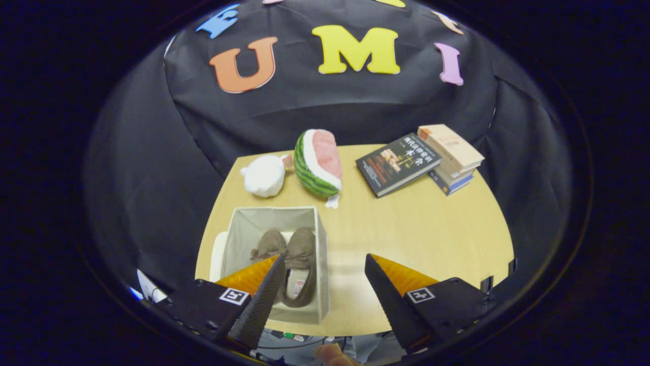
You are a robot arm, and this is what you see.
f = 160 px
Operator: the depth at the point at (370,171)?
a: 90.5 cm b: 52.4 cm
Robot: b: 52.4 cm
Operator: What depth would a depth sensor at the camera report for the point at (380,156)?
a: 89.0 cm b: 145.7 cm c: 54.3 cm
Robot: c: 54.3 cm
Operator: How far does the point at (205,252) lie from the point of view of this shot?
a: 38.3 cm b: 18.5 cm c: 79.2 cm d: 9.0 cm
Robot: a: 38.3 cm
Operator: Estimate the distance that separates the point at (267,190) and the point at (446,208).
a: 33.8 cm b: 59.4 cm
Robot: b: 59.4 cm
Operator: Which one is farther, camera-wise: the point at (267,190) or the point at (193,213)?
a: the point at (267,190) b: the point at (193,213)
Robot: b: the point at (193,213)
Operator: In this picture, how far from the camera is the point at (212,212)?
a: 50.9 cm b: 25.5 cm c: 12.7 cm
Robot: a: 50.9 cm
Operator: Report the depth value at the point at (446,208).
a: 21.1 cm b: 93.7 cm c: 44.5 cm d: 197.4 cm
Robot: c: 44.5 cm
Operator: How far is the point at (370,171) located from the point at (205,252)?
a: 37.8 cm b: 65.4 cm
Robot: b: 65.4 cm
